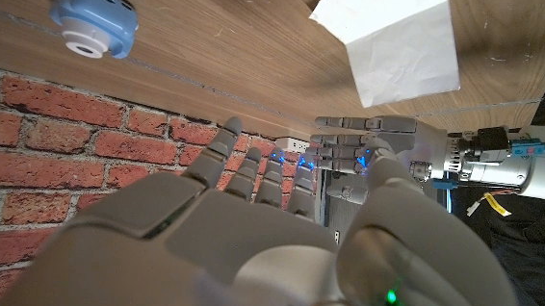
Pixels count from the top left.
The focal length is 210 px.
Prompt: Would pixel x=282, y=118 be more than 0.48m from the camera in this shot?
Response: yes

